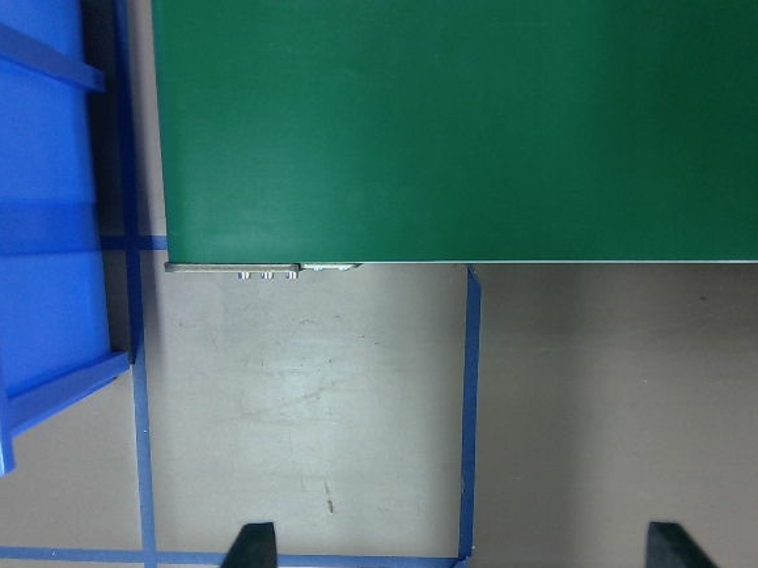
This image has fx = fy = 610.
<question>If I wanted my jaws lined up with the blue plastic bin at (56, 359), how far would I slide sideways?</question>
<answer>My estimate is 0.233 m to the left.</answer>
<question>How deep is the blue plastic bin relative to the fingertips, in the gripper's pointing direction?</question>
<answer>It's 0.206 m.</answer>
